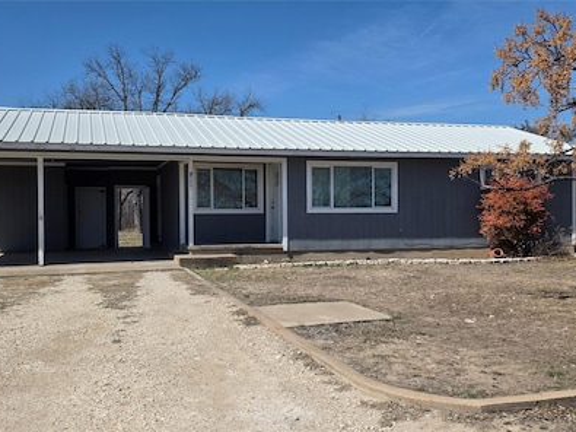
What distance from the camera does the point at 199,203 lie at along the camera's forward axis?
15435mm

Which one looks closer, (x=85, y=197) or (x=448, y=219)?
(x=448, y=219)

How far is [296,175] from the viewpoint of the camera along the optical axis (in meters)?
14.9

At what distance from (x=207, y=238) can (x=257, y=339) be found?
9.14 m

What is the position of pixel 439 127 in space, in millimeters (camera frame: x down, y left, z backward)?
(-2850, -4897, -20104)

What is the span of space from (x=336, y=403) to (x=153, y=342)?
266 centimetres

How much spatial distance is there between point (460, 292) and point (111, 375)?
6.29 meters

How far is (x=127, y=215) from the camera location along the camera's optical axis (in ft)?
140

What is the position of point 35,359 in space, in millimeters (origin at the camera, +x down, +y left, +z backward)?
(1342, 2358, -5785)

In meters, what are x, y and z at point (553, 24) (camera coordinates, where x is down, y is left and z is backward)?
(-2.27, -3.15, -7.39)

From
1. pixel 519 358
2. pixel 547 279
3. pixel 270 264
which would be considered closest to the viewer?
pixel 519 358

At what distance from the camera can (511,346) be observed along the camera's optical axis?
6140mm

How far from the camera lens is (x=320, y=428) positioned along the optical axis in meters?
4.04

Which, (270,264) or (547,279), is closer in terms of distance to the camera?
(547,279)

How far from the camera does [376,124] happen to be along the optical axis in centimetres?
1974

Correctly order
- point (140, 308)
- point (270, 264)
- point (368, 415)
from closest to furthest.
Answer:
point (368, 415)
point (140, 308)
point (270, 264)

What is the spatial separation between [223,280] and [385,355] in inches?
237

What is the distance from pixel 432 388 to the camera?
4.68 m

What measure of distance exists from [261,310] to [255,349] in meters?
2.04

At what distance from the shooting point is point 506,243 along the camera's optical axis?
15757mm

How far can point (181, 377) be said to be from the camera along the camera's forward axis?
5.20 m

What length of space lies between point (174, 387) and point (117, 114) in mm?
14686
